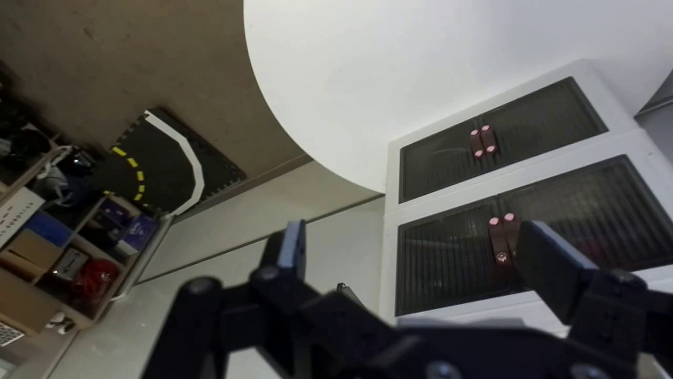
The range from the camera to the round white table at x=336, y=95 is 1.00 m.
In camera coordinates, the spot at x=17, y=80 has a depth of 2.04 m.
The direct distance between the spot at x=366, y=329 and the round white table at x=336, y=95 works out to 0.95 m.
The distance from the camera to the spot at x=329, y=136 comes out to 1.08 m.
